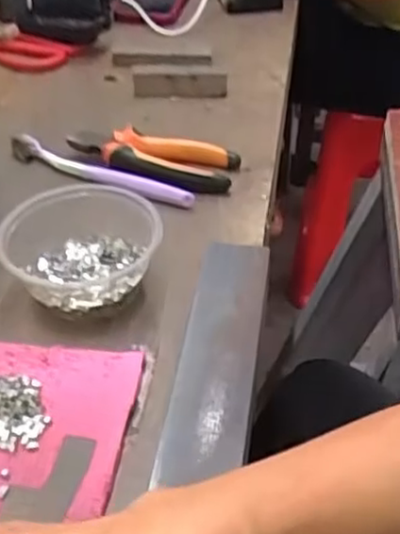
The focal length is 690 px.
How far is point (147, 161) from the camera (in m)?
0.587
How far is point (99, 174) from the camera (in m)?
0.581
